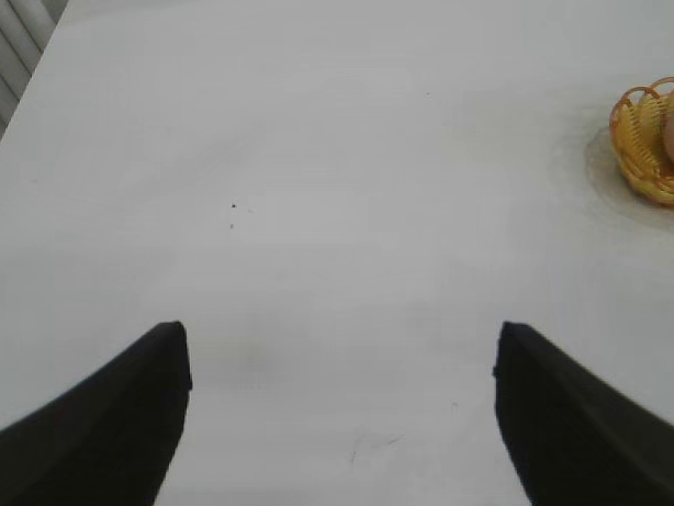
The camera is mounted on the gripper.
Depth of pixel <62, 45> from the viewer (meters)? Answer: Estimated at 0.582 meters.
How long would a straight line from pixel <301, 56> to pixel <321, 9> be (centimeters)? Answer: The distance is about 8.4 centimeters.
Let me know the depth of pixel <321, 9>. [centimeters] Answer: Maybe 61.4 centimeters.
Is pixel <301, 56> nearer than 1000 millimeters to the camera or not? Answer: Yes.
